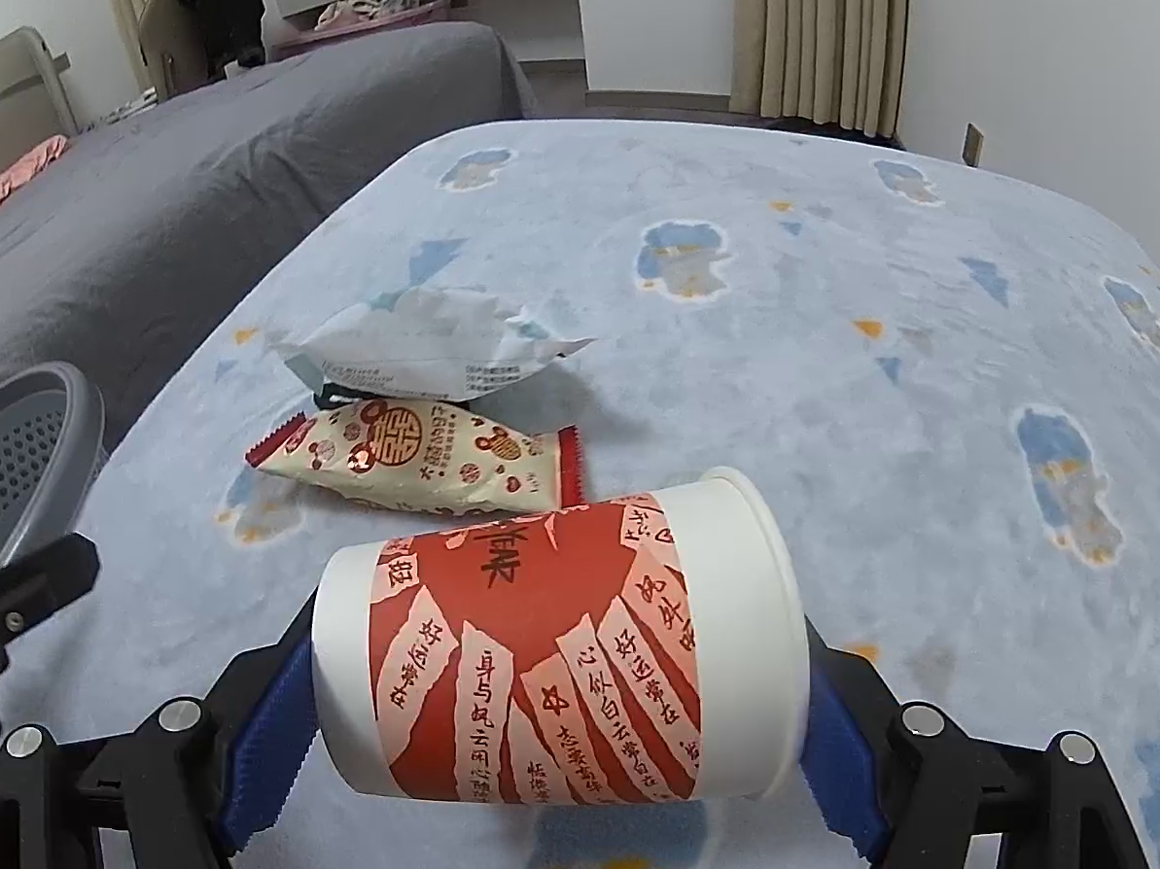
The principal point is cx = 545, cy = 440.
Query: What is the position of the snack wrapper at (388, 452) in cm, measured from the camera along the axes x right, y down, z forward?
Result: -5.8, 0.0, 20.7
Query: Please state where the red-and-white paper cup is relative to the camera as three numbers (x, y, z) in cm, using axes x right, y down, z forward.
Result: 0.7, 3.2, 8.9
